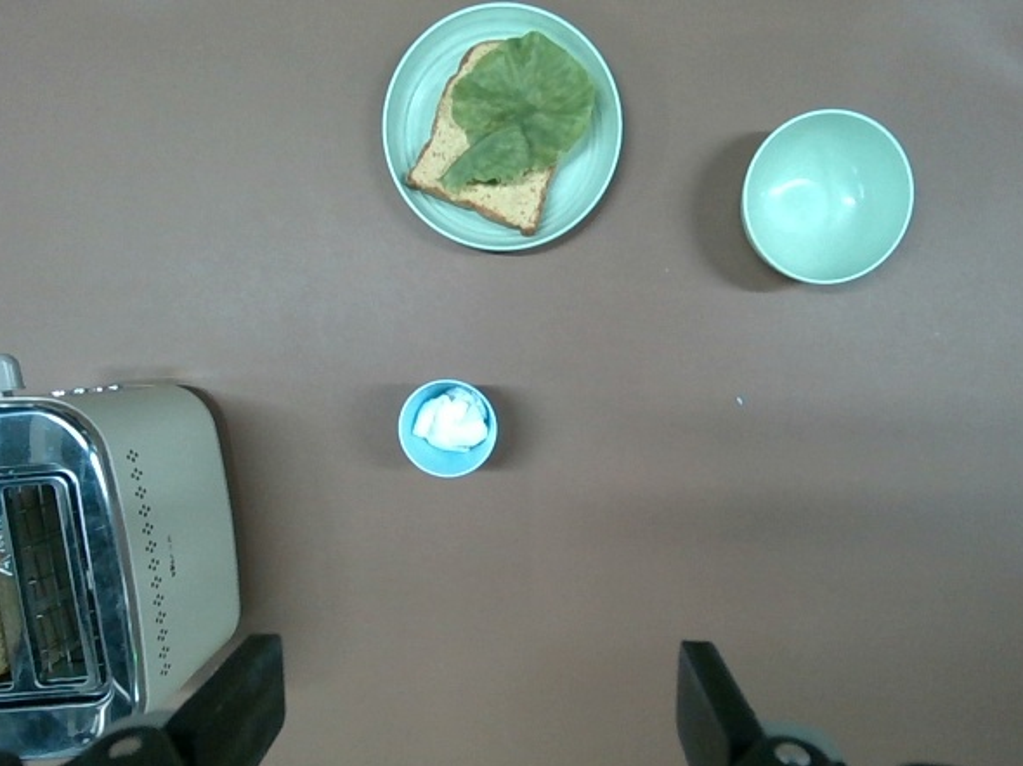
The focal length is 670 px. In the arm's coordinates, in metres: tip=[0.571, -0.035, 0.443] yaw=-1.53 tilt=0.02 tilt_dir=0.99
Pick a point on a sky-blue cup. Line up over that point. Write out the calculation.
Sky-blue cup: at (443, 463)
Going straight down, the gripper lands at: (521, 454)
Offset right in the picture ~ -0.063 m
Offset up in the picture ~ 0.000 m
Picture right, in the arm's axes = (cos(yaw), sin(yaw)) = (cos(-1.53), sin(-1.53)) = (0.041, -0.999)
Picture up, in the arm's axes = (-sin(yaw), cos(yaw)) = (0.999, 0.041)
Move = offset right * picture right + offset up * picture up = -0.063 * (0.041, -0.999) + 0.000 * (0.999, 0.041) = (-0.003, 0.063) m
Target = tip + move = (0.571, -0.035) + (-0.003, 0.063) = (0.568, 0.028) m
Length of the move = sqrt((-0.003)**2 + 0.063**2) = 0.063 m
Lined up to begin with (within 0.02 m)? 0.063 >= 0.02, so no
